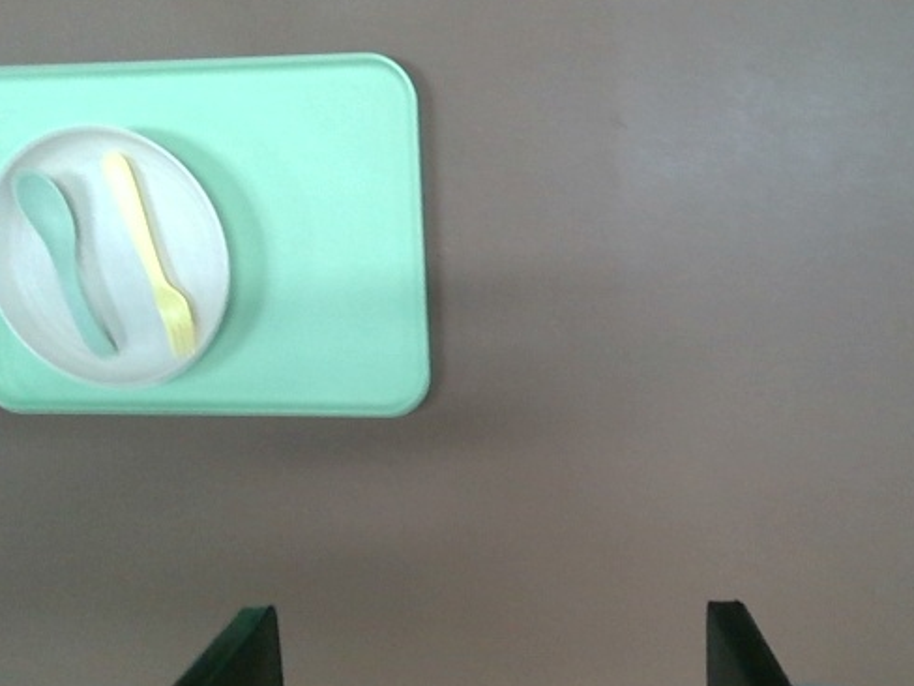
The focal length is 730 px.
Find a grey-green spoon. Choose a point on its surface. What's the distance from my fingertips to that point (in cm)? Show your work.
Where the fingertips would meet: at (494, 614), depth ~ 16.4 cm
Grey-green spoon: at (40, 197), depth ~ 54.0 cm
Forward = object depth - fingertip depth = 54.0 - 16.4 = 37.6 cm
Right of the fingertips ~ -36.7 cm
Down from the fingertips ~ -17.4 cm
Straight-line distance = sqrt(forward**2 + right**2 + down**2) = sqrt(37.6**2 + (-36.7)**2 + (-17.4)**2) = 55.3 cm
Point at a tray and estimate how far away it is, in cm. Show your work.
Location: (302, 150)
Opposite edges: (177, 60), (189, 412)
Size in pixels = sqrt((189 - 177)**2 + (412 - 60)**2) = 352 px
Physical size ~ 26.9 cm
Distance = focal length * physical size / size in pixels = 730 * 26.9 / 352 = 55.8 cm
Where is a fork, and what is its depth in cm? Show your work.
Location: (173, 308)
Opposite edges: (112, 150), (190, 353)
Size in pixels = sqrt((190 - 112)**2 + (353 - 150)**2) = 217 px
Physical size ~ 16.2 cm
Distance = focal length * physical size / size in pixels = 730 * 16.2 / 217 = 54.5 cm
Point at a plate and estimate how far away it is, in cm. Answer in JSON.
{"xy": [19, 270], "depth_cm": 56.0}
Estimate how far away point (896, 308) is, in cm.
51.8
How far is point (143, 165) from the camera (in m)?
0.543
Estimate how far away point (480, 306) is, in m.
0.548
